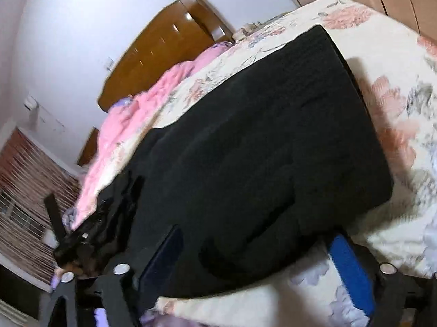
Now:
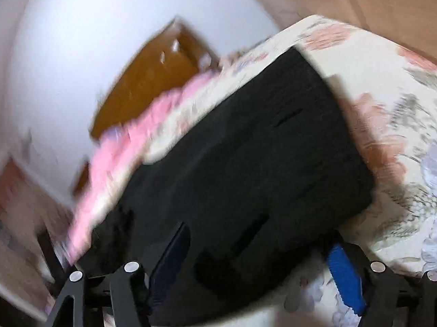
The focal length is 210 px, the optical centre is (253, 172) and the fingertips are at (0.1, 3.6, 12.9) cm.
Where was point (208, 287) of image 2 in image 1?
[211, 268]
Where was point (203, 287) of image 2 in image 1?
[206, 268]
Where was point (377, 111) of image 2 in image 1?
[394, 95]
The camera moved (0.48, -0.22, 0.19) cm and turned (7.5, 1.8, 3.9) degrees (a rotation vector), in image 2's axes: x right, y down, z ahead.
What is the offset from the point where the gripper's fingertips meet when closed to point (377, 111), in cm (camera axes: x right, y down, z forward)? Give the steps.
Same point in image 1: (394, 95)
Lens distortion: too large to triangulate
Depth by eye ≈ 14.0 cm
Right of the camera ≈ 9.8 cm
Down from the camera ≈ -4.9 cm
From the fingertips = (right, down, depth) - fingertips = (9.8, -4.9, 14.0) - (0.1, 3.6, 12.9) = (9.7, -8.5, 1.1) cm
Is that point where the fingertips would close? no
